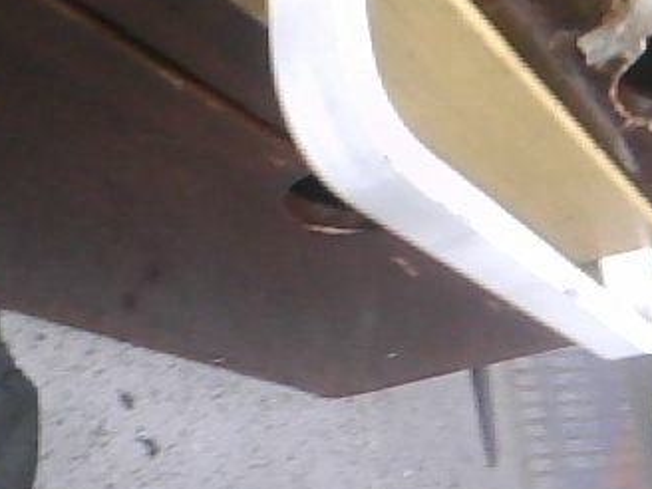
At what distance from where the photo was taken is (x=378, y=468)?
421 mm

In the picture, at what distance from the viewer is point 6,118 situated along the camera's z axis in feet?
0.579

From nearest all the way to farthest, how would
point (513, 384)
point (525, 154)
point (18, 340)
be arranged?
point (525, 154) → point (18, 340) → point (513, 384)

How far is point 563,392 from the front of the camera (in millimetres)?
654

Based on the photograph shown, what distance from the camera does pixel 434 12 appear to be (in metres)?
0.152

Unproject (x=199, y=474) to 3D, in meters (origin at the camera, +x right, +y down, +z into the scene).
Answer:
(-0.040, 0.073, 0.323)

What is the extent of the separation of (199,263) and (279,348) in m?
0.086

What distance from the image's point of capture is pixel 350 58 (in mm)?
135

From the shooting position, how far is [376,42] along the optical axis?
0.515 feet

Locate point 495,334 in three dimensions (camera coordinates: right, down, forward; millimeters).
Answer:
(59, 31, 342)

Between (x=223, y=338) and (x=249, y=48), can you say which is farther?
(x=223, y=338)

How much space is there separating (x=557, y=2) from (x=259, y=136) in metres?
0.064

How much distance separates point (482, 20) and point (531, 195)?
0.071 meters

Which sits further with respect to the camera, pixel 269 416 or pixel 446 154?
pixel 269 416

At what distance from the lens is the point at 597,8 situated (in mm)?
159

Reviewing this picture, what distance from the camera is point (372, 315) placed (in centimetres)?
30.5

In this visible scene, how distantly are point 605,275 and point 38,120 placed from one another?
0.156 metres

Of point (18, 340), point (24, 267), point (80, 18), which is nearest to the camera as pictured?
point (80, 18)

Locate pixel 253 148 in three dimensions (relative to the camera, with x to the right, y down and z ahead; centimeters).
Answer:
(-1.5, -1.9, 19.5)

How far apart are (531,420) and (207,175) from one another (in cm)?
43.0

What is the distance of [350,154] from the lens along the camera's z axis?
0.139 m

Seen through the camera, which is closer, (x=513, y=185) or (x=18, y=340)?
(x=513, y=185)
